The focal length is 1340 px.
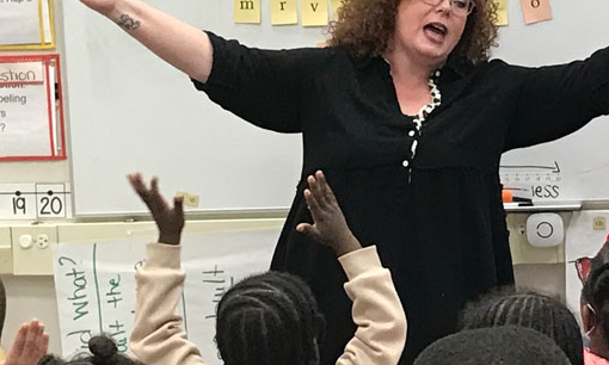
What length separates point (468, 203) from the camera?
2.71m

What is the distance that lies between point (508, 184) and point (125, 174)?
0.98 m

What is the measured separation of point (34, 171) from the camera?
356cm

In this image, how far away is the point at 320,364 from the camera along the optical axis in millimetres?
2731

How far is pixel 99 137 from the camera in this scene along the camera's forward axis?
351 cm

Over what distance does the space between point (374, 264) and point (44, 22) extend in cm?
177

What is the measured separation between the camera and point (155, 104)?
3482 mm

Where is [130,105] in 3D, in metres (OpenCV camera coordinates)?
(-0.44, -0.20, 3.49)

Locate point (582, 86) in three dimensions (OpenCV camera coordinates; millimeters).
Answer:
(570, -199, 2717)

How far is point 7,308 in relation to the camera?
360 cm

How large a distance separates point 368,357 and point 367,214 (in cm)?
74

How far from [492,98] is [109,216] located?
1212mm

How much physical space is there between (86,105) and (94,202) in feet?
0.82

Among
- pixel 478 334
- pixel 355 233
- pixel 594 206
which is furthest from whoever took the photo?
pixel 594 206

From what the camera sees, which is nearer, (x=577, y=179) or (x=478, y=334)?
(x=478, y=334)

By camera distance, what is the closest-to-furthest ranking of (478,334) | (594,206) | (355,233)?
(478,334), (355,233), (594,206)

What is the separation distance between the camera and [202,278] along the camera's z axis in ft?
11.5

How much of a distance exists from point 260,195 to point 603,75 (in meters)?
1.07

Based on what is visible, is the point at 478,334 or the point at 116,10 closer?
the point at 478,334

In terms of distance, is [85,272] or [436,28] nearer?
[436,28]

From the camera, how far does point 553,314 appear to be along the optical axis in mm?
1707

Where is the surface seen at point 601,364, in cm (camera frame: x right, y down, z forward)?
(43, 26, 189)

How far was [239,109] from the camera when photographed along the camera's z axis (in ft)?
9.30
